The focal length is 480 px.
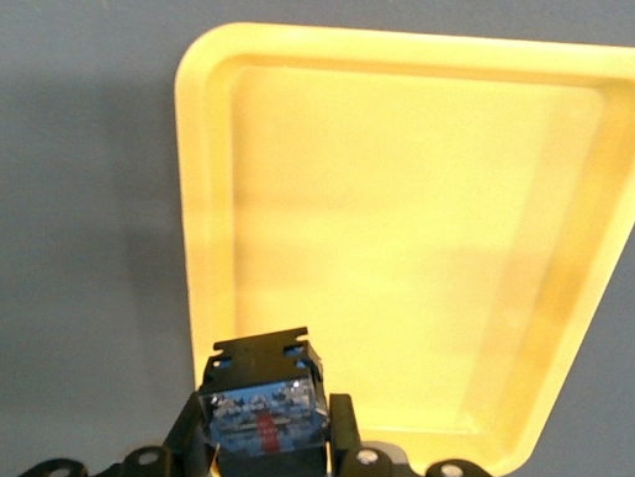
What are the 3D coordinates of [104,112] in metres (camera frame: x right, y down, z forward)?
(-0.127, -0.075, 0.279)

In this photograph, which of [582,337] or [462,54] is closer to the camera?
[462,54]

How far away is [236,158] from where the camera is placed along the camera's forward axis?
0.288 metres

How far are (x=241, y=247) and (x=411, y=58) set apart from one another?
0.508 ft

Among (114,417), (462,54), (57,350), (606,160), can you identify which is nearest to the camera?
(462,54)

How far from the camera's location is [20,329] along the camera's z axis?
0.350m

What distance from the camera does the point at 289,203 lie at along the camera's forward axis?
1.004ft

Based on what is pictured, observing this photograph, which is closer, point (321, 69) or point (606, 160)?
point (321, 69)

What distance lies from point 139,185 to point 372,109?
15.2 centimetres

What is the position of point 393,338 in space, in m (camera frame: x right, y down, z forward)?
(0.057, 0.075, 0.357)

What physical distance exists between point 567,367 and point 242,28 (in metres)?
0.308

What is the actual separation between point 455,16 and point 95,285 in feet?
0.943

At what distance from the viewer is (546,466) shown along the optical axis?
42.9 cm

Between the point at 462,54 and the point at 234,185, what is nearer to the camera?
the point at 462,54

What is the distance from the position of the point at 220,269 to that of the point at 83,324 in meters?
0.133

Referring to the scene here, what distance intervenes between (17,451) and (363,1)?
464mm

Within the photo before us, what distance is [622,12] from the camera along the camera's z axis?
0.264 meters

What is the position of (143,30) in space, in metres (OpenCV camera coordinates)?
(-0.096, -0.114, 0.260)

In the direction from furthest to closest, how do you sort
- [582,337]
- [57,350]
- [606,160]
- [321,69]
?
[57,350], [582,337], [606,160], [321,69]

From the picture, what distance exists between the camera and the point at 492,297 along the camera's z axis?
1.123 ft

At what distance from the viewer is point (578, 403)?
0.394m

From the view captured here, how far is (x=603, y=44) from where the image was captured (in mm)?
271

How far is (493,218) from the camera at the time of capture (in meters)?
0.315
